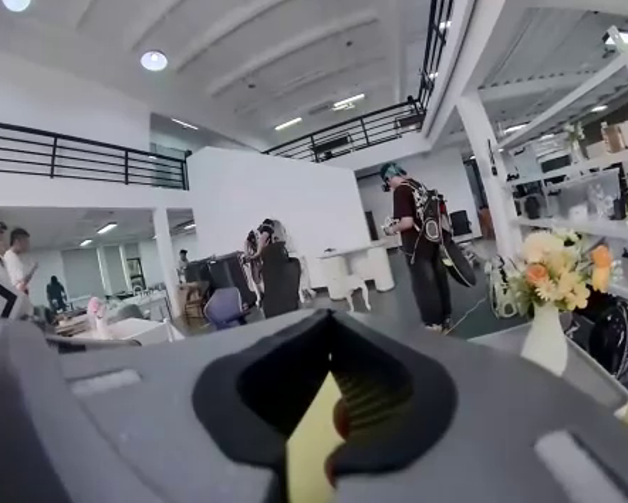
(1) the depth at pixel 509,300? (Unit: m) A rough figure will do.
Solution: 1.4
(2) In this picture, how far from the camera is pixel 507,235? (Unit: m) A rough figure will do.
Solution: 1.9
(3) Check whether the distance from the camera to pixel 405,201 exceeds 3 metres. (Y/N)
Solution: N.
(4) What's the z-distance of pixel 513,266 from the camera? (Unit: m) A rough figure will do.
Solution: 1.6
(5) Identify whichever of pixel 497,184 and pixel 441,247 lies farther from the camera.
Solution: pixel 497,184
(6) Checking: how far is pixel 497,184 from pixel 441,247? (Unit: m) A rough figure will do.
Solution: 1.3
